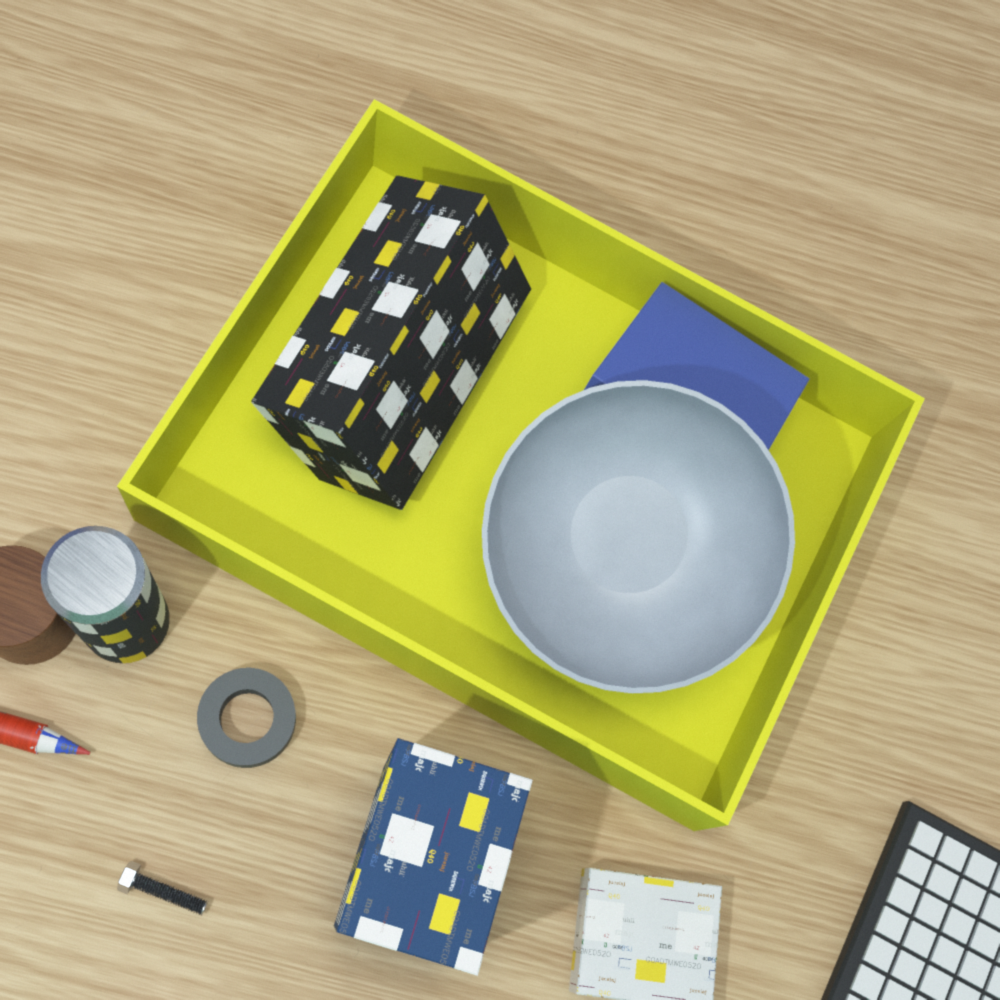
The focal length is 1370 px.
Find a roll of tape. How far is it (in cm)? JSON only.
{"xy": [233, 689], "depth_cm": 82.3}
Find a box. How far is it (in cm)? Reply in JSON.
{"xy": [433, 856], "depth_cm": 67.2}
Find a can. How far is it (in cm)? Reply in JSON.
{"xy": [106, 593], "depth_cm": 71.5}
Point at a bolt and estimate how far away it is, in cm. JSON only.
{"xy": [158, 889], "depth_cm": 79.4}
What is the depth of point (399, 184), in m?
0.852
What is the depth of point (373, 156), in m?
0.937
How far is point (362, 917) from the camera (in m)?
0.660
